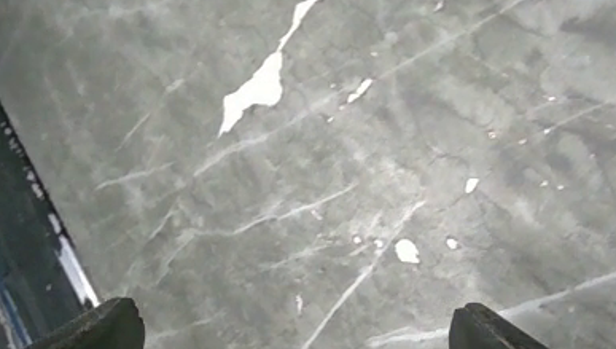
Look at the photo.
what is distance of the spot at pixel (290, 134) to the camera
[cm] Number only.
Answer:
23.7
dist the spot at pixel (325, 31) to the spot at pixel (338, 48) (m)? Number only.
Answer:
0.008
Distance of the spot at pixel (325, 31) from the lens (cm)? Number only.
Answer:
22.9
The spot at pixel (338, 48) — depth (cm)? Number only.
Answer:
22.5
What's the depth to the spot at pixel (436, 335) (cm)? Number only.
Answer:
19.9
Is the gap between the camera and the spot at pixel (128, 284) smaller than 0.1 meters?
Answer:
No
